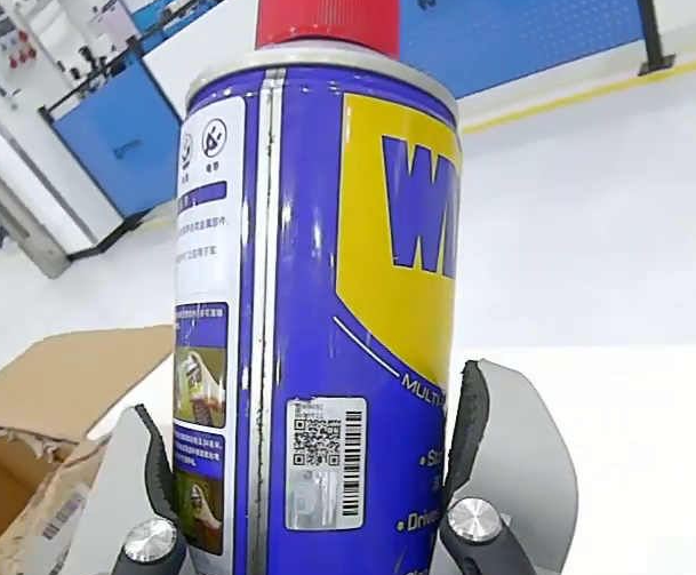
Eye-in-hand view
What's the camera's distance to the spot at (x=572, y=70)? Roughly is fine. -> 294 centimeters
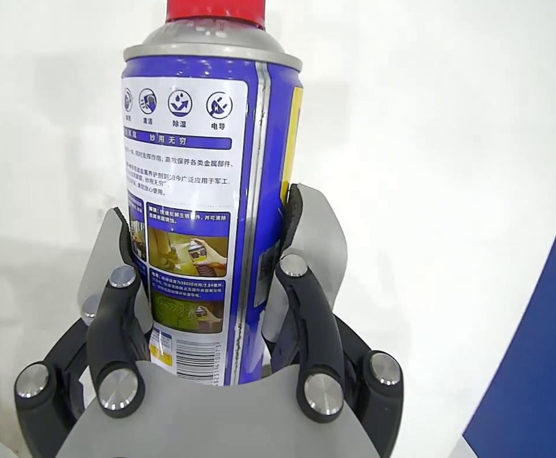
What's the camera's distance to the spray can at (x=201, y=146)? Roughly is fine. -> 9 centimeters
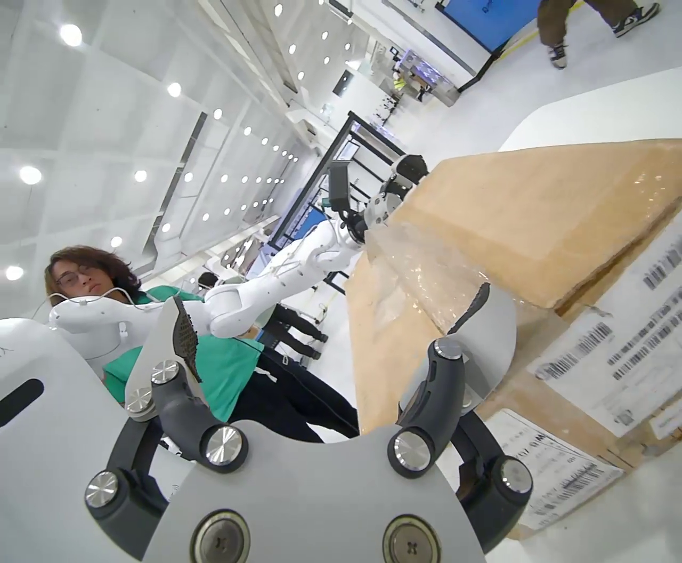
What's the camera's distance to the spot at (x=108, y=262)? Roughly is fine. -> 68 centimeters
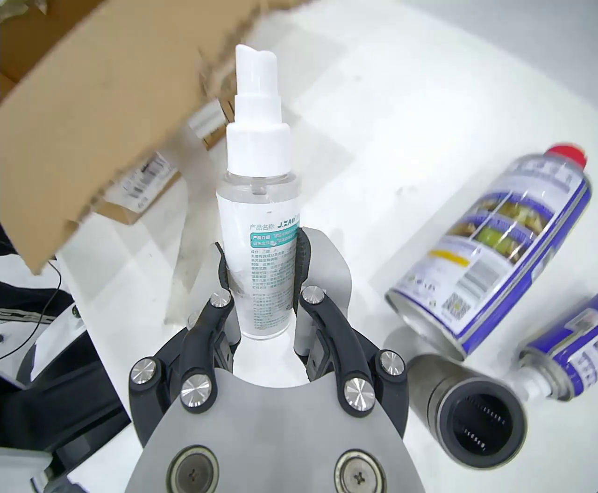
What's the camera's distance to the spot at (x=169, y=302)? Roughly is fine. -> 26 centimeters
